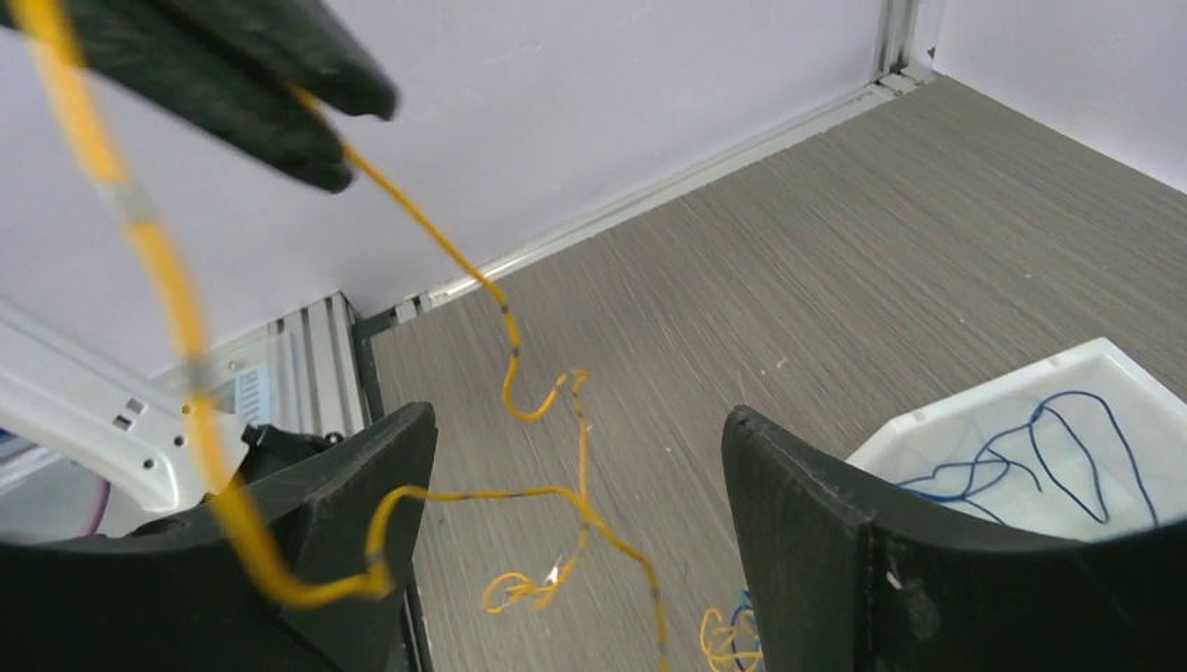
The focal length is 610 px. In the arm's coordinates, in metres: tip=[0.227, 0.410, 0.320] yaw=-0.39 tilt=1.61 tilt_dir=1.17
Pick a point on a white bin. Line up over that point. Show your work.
White bin: at (932, 437)
Going straight down, the gripper lands: below the image
Offset right in the image ~ 0.170 m
Offset up in the image ~ 0.118 m
Image right, in the arm's axes = (cos(yaw), sin(yaw)) = (cos(-0.39), sin(-0.39)) = (0.925, -0.380)
Image up, in the arm's axes = (-sin(yaw), cos(yaw)) = (0.380, 0.925)
Move = offset right * image right + offset up * image up = 0.170 * (0.925, -0.380) + 0.118 * (0.380, 0.925) = (0.202, 0.045) m
New position = tip + move = (0.227, 0.410) + (0.202, 0.045) = (0.429, 0.455) m
Length of the move = sqrt(0.202**2 + 0.045**2) = 0.207 m
Lined up already (within 0.02 m)? 0.207 >= 0.02, so no
